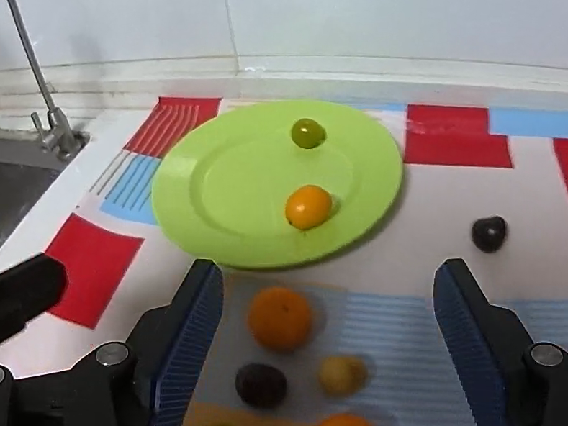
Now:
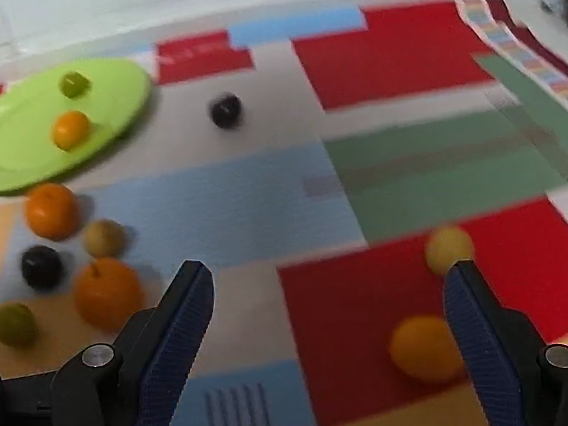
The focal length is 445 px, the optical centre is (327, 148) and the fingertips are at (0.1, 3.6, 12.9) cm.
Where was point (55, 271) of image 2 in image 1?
[277, 391]
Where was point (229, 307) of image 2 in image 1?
out of view
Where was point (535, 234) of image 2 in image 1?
out of view
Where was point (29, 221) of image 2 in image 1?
[251, 321]
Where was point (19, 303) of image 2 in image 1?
[230, 423]
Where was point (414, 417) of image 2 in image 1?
out of view
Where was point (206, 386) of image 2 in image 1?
out of view
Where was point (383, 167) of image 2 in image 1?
out of view
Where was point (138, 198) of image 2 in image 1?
[382, 322]
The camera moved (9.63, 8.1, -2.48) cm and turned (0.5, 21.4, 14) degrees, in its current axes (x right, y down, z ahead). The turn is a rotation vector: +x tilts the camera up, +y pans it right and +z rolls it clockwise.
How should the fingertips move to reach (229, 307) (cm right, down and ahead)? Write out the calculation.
Same point in image 1: out of view, so can't triangulate
Depth ~ 23.0 cm
Right of the camera ~ -5.4 cm
Down from the camera ~ 8.8 cm
Offset = (right, down, depth) - fingertips = (-5.4, 8.8, 23.0) - (0.1, 3.6, 12.9) = (-5.5, 5.2, 10.1) cm
If I closed now, would that point be between the fingertips? no
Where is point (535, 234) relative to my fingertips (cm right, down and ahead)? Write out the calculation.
Same point in image 1: out of view, so can't triangulate
Depth ~ 25.8 cm
Right of the camera ~ 13.3 cm
Down from the camera ~ 5.5 cm
Offset = (right, down, depth) - fingertips = (13.3, 5.5, 25.8) - (0.1, 3.6, 12.9) = (13.2, 1.9, 12.9) cm
If I closed now, would that point be between the fingertips? no
